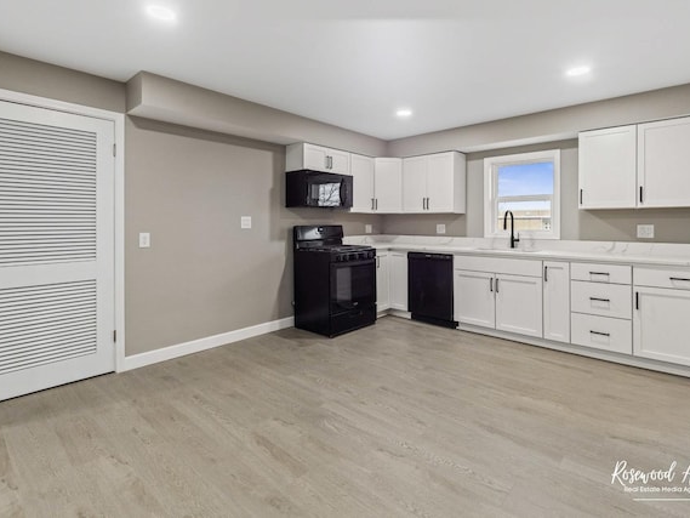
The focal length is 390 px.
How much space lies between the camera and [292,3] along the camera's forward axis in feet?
7.17

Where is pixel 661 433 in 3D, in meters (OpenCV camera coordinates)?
(1.85, 1.02, 2.24)

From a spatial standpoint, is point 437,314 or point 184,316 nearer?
point 184,316

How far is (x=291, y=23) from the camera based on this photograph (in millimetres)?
2407

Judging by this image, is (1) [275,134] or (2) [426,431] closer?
(2) [426,431]

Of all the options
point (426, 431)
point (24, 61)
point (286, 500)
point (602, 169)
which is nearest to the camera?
point (286, 500)

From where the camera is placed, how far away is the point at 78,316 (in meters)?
3.19

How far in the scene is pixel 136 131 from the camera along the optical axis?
11.2 feet

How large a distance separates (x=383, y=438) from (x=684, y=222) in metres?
3.38

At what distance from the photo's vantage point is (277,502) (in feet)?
5.75

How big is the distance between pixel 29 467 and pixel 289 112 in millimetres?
3502

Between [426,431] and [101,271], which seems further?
[101,271]

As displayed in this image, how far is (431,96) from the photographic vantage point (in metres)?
3.69

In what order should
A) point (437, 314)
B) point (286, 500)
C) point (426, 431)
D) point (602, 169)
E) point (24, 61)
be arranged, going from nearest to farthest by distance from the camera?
point (286, 500) < point (426, 431) < point (24, 61) < point (602, 169) < point (437, 314)

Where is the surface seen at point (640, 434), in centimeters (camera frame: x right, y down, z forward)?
(173, 103, 223)

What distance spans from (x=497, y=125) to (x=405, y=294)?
7.50 feet

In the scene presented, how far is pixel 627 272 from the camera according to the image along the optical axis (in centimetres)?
332

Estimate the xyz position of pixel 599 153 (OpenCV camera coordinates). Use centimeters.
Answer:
(244, -101, 368)

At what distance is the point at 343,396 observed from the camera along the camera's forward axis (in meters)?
2.84

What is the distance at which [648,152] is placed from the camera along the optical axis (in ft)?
11.2

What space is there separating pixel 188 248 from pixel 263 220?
91 centimetres

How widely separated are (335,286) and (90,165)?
243cm

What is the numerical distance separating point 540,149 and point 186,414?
14.2 ft
